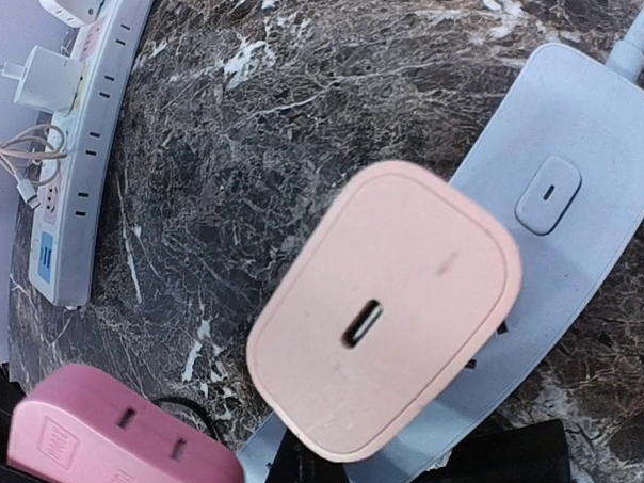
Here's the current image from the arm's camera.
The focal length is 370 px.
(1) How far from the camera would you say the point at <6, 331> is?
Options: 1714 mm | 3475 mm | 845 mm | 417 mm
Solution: 417 mm
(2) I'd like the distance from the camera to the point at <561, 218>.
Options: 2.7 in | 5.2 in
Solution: 2.7 in
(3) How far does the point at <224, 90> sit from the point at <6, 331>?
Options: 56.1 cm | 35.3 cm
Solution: 56.1 cm
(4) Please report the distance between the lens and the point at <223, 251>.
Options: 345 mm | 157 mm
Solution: 157 mm
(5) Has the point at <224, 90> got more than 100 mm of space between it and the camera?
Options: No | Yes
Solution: Yes
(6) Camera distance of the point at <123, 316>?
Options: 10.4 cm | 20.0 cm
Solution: 20.0 cm
